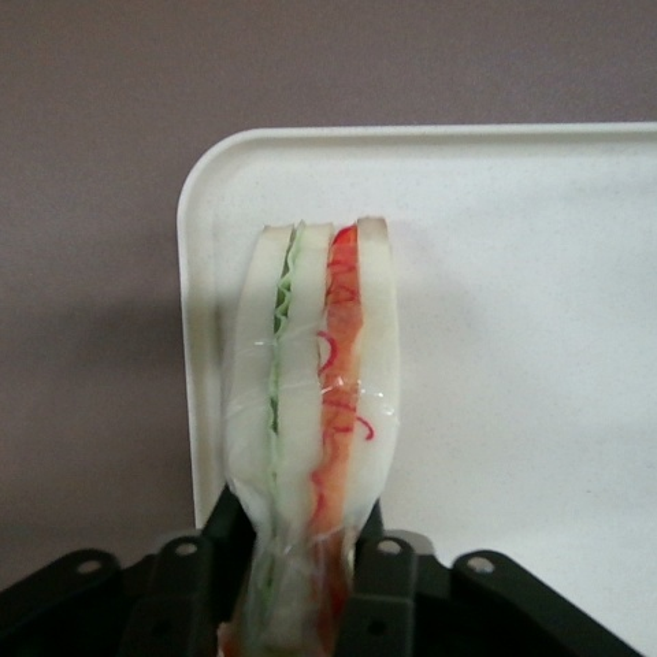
> how much the gripper must go left-right, up-down and front-back for touching the sandwich in centimetres?
right by 0.4 cm; up by 4.0 cm; back by 2.0 cm
